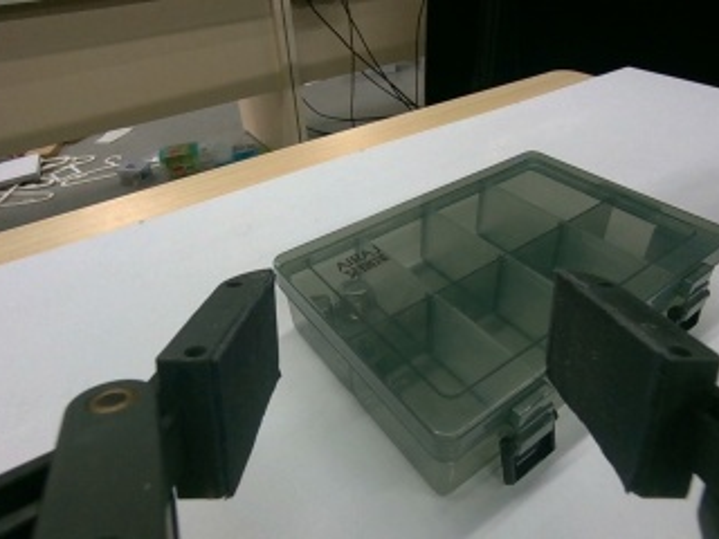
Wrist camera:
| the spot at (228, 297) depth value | 9.2 cm. |
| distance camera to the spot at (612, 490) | 18.8 cm. |
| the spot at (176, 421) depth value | 7.2 cm. |
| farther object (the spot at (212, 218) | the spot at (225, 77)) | The spot at (225, 77). |
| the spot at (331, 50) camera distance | 170.2 cm. |
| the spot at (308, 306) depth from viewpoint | 22.8 cm. |
